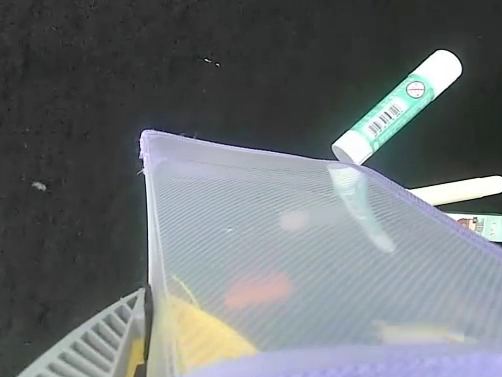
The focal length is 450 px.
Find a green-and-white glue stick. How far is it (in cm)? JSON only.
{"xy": [398, 109], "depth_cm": 26.6}
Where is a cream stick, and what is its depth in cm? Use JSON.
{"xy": [458, 189], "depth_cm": 27.6}
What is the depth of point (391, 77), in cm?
26.6
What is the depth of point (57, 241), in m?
0.267
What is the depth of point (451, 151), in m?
0.275
